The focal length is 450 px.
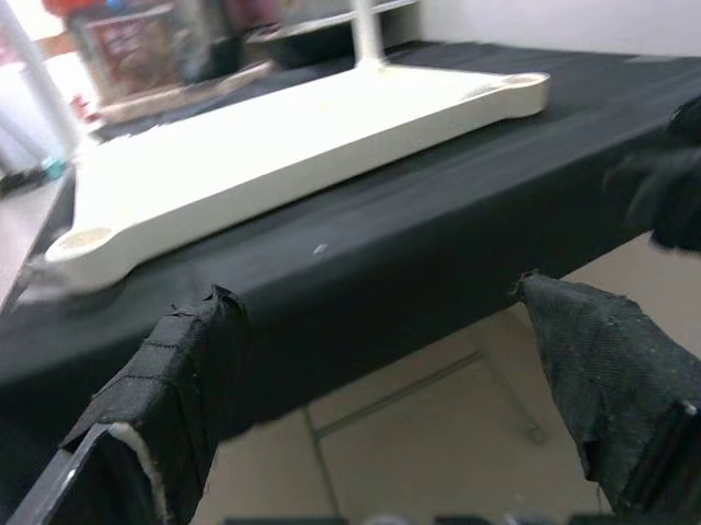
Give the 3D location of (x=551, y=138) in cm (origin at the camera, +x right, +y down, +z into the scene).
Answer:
(20.0, -12.6, 44.5)

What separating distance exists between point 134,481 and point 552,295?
0.084 metres

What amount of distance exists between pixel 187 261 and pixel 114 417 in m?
0.334

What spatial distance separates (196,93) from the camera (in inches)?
50.80

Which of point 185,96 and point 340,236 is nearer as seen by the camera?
point 340,236

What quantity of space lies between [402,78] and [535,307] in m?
0.689

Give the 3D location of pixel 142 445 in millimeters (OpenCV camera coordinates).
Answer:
(-30, 26, 61)

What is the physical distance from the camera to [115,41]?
1.169m

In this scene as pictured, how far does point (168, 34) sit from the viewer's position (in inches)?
47.69

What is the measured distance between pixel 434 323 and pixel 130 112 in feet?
3.939

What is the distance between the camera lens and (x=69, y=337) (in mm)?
310

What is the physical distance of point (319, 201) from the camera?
1.424ft

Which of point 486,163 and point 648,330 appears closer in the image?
point 648,330

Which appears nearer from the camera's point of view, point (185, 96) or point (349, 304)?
point (349, 304)

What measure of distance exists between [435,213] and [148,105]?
116.2cm

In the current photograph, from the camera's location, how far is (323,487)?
91.5 cm

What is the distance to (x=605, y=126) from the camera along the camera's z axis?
0.438 metres

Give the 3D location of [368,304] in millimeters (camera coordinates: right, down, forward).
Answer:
(11, 34, 348)

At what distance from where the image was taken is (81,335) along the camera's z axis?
1.012 ft

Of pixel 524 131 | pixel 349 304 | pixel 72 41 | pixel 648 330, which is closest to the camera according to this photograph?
pixel 648 330

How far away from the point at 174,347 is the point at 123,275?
1.118 ft

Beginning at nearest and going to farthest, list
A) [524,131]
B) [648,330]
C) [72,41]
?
[648,330], [524,131], [72,41]

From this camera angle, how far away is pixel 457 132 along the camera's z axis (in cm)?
48.7
